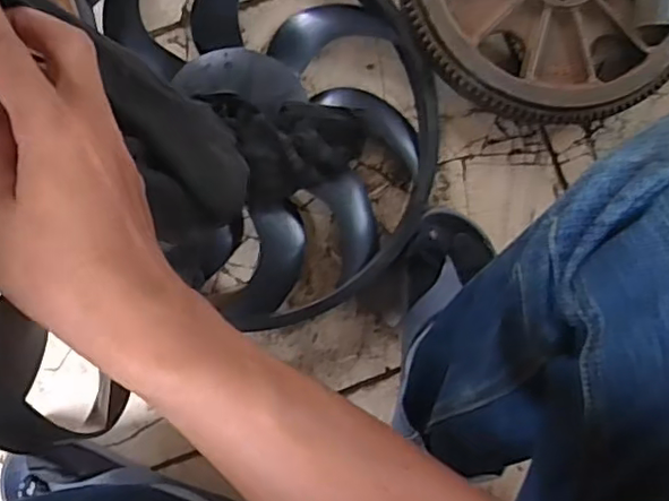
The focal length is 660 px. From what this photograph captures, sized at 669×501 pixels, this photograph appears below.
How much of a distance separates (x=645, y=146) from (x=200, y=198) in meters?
0.311

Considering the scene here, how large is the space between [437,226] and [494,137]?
125mm

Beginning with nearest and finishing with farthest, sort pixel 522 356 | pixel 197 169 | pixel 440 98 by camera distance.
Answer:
pixel 522 356 → pixel 197 169 → pixel 440 98

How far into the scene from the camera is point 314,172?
632 millimetres

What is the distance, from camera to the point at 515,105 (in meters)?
0.661

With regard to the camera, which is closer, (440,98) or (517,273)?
(517,273)

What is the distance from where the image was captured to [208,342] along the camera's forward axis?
0.252 m

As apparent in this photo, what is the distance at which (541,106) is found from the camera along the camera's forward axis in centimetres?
65.3

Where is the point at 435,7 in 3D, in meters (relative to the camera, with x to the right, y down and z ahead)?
(0.095, -0.236, 0.640)

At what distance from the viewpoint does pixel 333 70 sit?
670 mm

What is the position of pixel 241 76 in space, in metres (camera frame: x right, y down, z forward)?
(-0.091, -0.169, 0.629)

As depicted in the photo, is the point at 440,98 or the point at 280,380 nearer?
the point at 280,380

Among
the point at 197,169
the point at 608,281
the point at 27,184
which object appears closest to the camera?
the point at 27,184

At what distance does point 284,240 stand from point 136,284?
1.338 feet

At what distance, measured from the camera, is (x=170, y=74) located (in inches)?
24.44

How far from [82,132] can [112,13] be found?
0.447 m

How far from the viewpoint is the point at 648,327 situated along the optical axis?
10.61 inches

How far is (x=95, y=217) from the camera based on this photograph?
241 mm

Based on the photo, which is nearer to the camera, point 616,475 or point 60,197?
point 60,197

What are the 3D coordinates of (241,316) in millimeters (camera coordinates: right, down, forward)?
(-93, 64, 643)

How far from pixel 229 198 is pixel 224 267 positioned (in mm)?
127

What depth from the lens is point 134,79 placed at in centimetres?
38.2

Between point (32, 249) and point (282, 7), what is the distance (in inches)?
20.00
